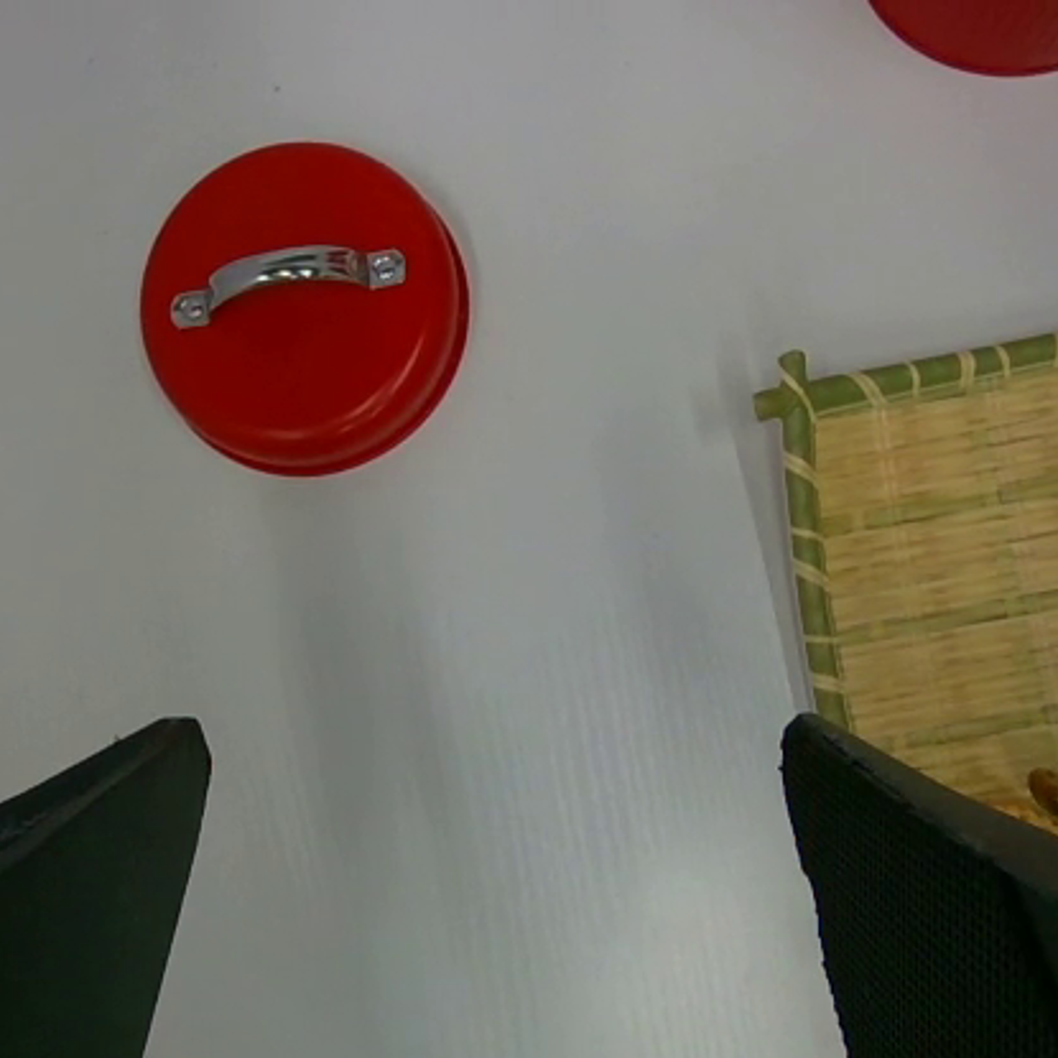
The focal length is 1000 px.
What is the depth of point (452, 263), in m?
0.321
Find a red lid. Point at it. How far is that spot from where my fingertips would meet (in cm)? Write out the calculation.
Where the fingertips would meet: at (485, 741), depth: about 14.9 cm
Red lid: at (304, 381), depth: about 31.5 cm
Ahead = object depth - fingertip depth = 31.5 - 14.9 = 16.6 cm
Right of the fingertips: about -5.6 cm
Down from the fingertips: about -9.3 cm
Total distance = sqrt(ahead^2 + right^2 + down^2) = sqrt(16.6^2 + (-5.6)^2 + (-9.3)^2) = 19.8 cm
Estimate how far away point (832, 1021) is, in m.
0.306
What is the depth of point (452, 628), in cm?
32.8
